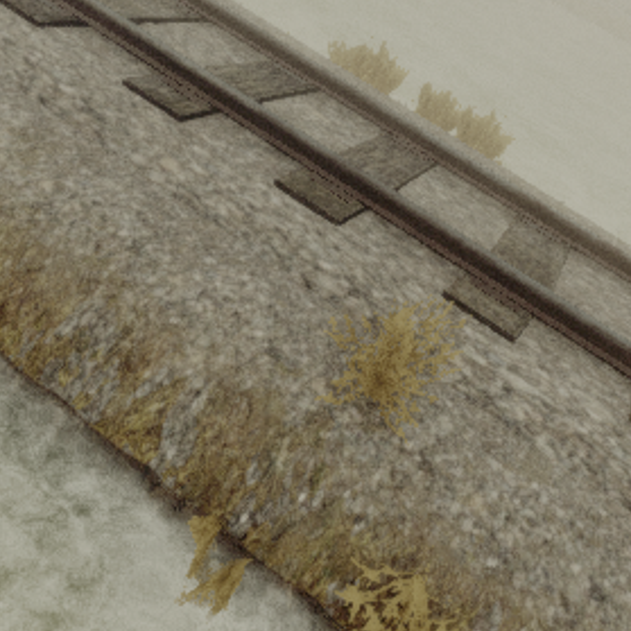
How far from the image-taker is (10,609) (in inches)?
153

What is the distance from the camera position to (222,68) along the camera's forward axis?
20.5 feet

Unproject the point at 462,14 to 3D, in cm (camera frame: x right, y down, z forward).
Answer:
(439, -912, 2036)

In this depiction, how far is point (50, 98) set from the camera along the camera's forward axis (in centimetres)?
514

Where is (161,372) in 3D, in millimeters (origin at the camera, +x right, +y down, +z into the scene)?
(-743, 240, 4004)

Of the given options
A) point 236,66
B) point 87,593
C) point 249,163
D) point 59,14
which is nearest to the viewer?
point 87,593

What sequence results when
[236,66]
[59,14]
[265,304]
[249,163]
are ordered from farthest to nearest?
[236,66] → [59,14] → [249,163] → [265,304]

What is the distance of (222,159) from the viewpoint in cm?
513

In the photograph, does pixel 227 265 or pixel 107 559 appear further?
pixel 227 265

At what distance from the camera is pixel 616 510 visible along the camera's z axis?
4.08 metres

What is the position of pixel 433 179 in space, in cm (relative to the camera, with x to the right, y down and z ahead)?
(105, -121, 629)

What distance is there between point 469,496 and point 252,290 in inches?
65.0

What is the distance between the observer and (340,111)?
6.69 metres

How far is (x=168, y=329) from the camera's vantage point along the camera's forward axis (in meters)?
4.07

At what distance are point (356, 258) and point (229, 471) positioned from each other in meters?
1.58

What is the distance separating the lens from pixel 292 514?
12.5 feet

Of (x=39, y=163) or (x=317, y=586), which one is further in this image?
(x=39, y=163)

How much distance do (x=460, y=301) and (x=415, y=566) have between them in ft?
5.61

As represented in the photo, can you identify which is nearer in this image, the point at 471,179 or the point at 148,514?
the point at 148,514

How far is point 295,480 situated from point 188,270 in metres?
1.33

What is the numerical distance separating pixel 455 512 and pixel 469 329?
4.13 feet

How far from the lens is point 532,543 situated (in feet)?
12.3

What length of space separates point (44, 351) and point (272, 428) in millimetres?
1261
